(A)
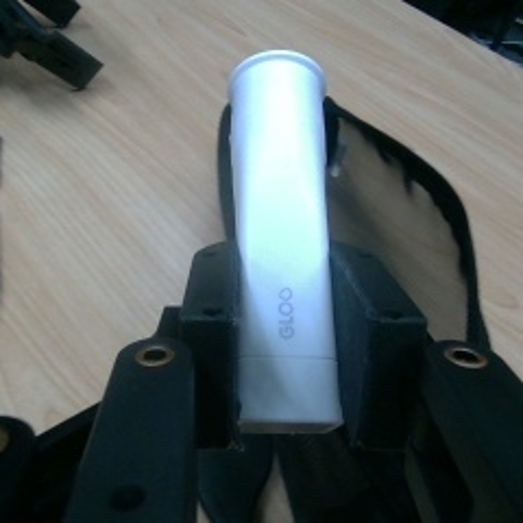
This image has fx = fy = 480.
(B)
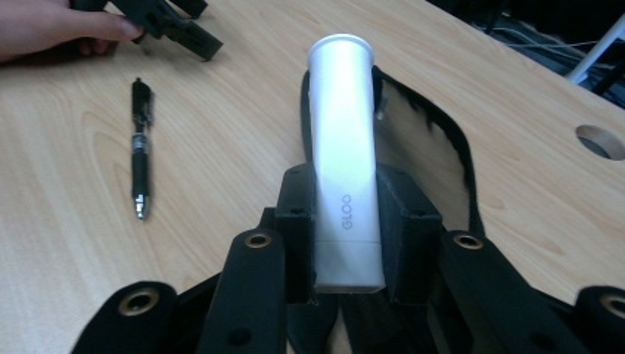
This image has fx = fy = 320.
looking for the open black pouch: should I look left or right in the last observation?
Right.
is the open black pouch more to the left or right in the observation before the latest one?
Right.
